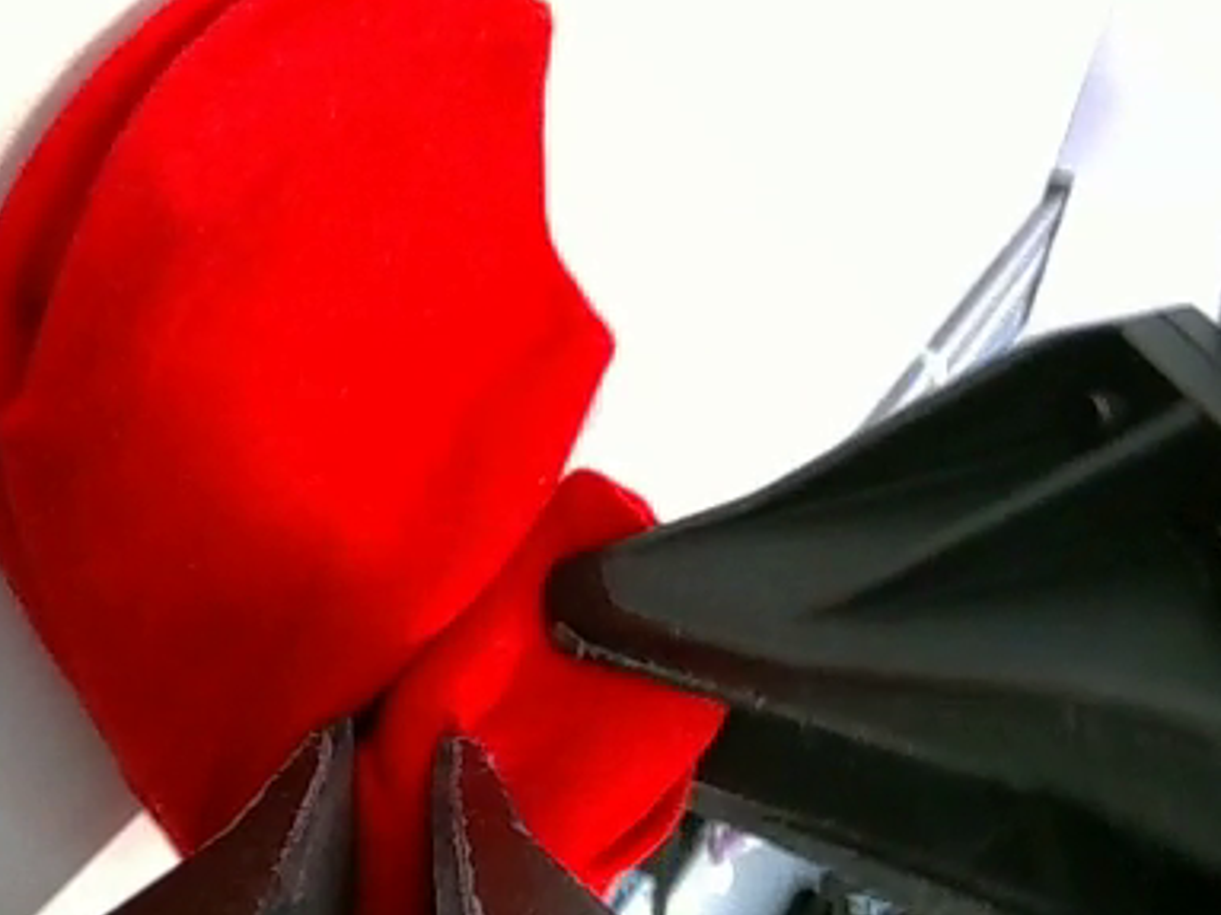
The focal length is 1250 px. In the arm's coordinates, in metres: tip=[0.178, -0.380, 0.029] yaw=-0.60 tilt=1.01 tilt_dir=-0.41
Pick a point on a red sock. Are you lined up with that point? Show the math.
Red sock: pixel (282, 355)
Where the gripper would land if lowered straight down: (258, 689)
Offset right in the image ≈ 0.003 m
Offset up in the image ≈ 0.048 m
Image right, in the arm's axes = (cos(yaw), sin(yaw)) = (cos(-0.60), sin(-0.60)) = (0.825, -0.565)
Image up, in the arm's axes = (-sin(yaw), cos(yaw)) = (0.565, 0.825)
Move = offset right × image right + offset up × image up = 0.003 × (0.825, -0.565) + 0.048 × (0.565, 0.825) = (0.030, 0.038) m
Target = tip + move = (0.178, -0.380) + (0.030, 0.038) = (0.208, -0.342) m
Length of the move = √(0.030² + 0.038²) = 0.048 m
Lined up (within 0.02 m)? 0.048 ≥ 0.02, so no
